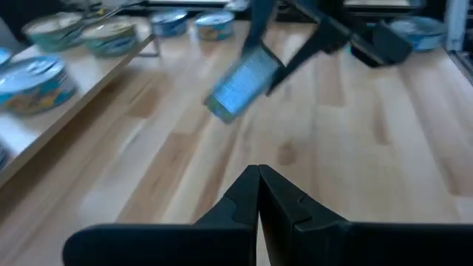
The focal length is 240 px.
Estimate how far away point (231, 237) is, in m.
0.035
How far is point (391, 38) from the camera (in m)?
0.185
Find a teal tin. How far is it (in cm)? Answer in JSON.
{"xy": [37, 83], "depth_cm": 26.5}
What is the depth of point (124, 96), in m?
0.374
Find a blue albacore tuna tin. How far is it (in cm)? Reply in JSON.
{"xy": [214, 22], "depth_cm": 49.0}
